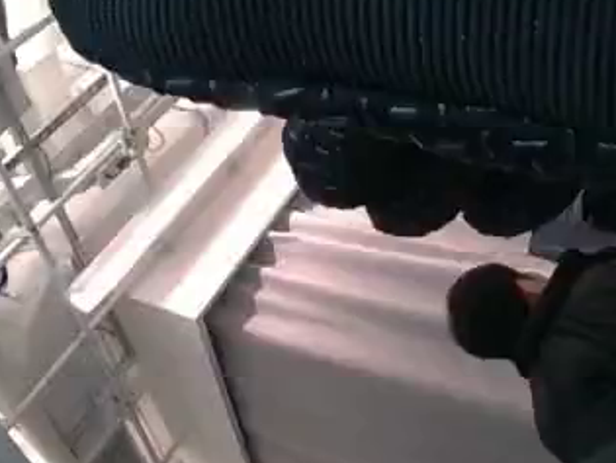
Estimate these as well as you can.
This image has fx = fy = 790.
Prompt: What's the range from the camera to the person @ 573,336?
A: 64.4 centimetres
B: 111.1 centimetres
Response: B: 111.1 centimetres

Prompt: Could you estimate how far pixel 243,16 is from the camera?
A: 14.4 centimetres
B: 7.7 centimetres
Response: B: 7.7 centimetres

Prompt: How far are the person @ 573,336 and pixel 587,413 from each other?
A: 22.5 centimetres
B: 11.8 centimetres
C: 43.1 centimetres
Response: B: 11.8 centimetres

